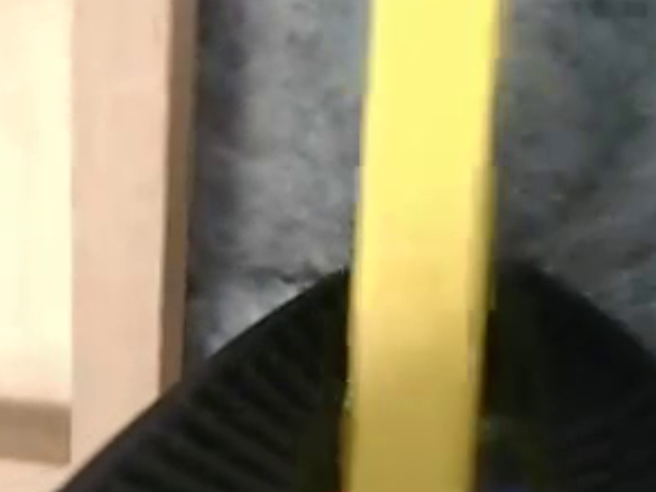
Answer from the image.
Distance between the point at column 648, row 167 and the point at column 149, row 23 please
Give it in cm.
~5.6 cm

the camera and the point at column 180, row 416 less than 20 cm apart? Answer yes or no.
yes

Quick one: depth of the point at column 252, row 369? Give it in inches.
~4.2 in

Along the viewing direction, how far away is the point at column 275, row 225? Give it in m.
~0.120 m

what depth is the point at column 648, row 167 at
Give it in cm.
~11.1 cm

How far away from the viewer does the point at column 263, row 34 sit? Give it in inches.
~4.4 in

